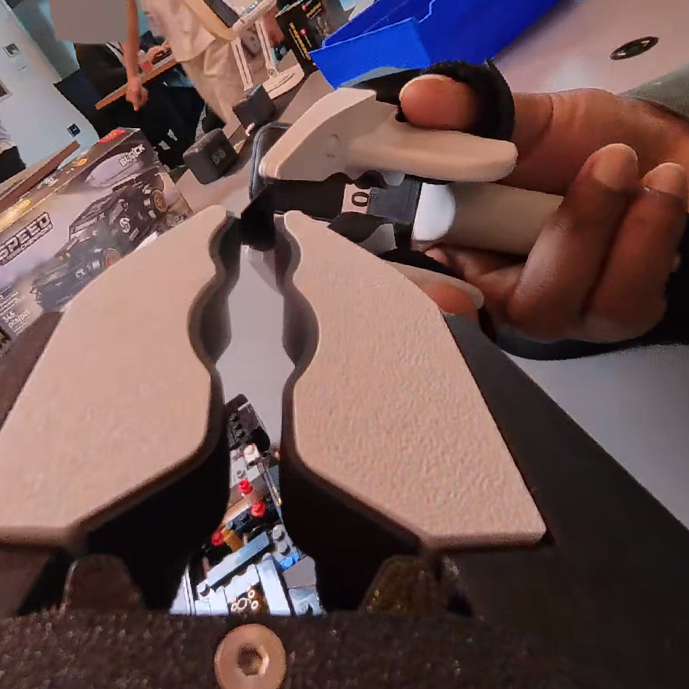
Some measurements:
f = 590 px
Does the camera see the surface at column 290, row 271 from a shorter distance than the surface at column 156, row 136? Yes
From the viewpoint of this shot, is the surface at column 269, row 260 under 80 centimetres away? Yes
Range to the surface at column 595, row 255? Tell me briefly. Roughly 19.1 centimetres from the viewpoint.
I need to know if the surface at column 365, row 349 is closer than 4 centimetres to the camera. No
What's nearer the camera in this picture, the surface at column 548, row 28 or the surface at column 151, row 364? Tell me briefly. The surface at column 151, row 364 is in front.
